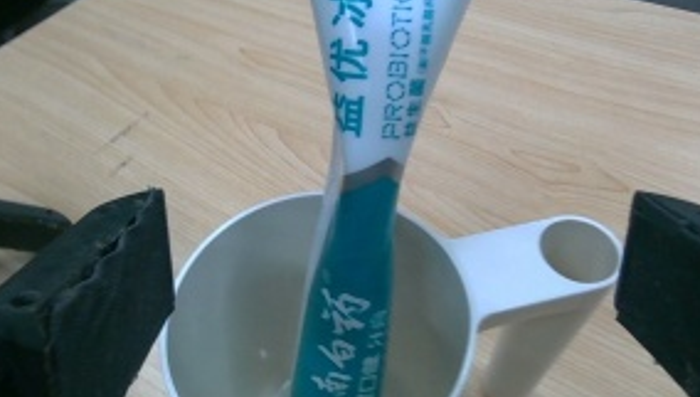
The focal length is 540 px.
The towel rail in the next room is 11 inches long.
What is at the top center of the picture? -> It is a white and teal toothpaste tube.
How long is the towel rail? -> 11 inches
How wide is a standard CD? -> A standard CD is 12 cm across.
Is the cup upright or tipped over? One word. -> Upright
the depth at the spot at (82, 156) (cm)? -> Depth: 30.7cm.
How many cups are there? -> Just one
